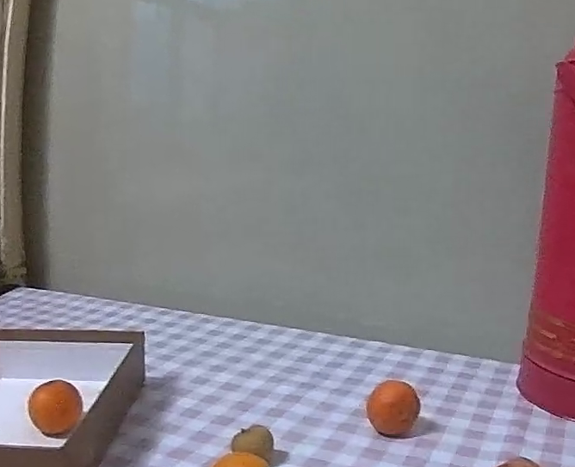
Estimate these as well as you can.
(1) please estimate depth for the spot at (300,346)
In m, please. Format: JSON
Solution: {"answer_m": 0.620}
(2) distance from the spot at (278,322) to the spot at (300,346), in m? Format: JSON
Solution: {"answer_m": 0.120}
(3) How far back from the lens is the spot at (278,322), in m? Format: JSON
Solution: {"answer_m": 0.737}
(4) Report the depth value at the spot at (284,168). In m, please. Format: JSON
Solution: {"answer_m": 0.713}
